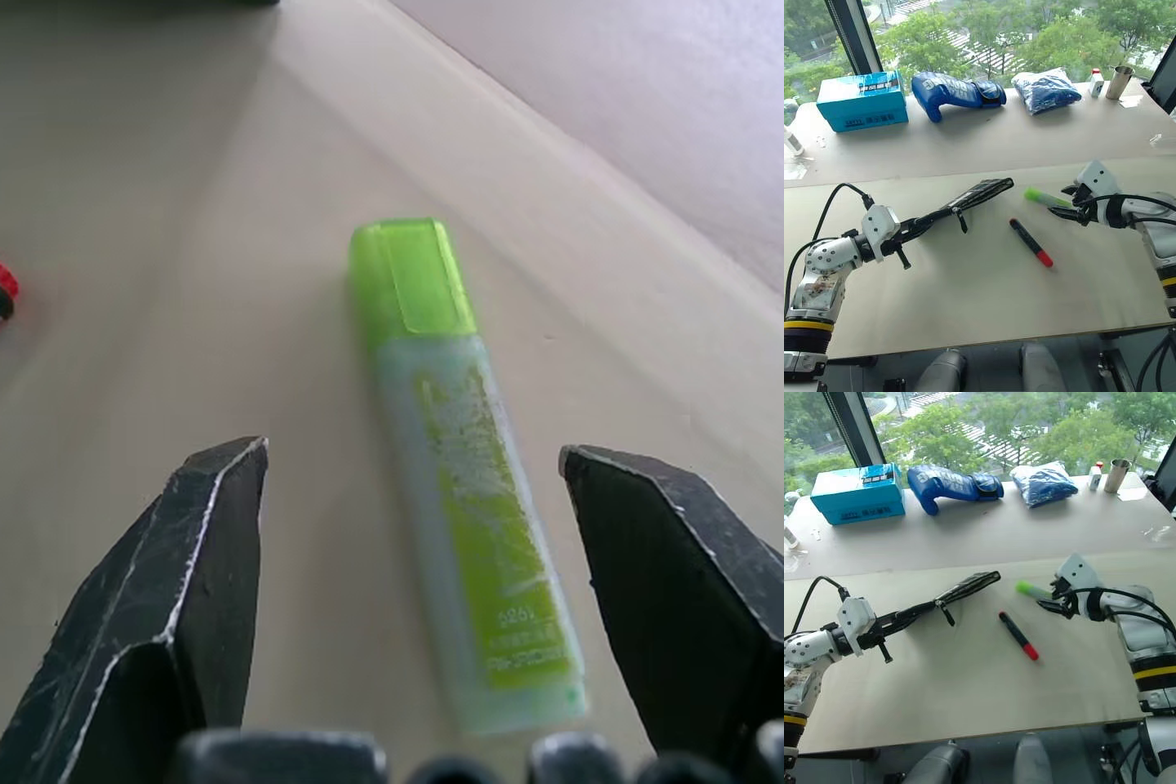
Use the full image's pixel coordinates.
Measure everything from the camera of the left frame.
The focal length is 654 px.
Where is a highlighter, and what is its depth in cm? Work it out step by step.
Pixel: (465, 488)
Opposite edges: (406, 219), (526, 728)
Apparent size = √((526 − 406)² + (728 − 219)²) = 523 px
Physical size ≈ 10.5 cm
Distance = focal length × physical size ÷ apparent size = 654 × 10.5 ÷ 523 = 13.1 cm
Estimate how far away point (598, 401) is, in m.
0.150
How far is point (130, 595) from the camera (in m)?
0.062
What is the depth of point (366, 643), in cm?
11.3
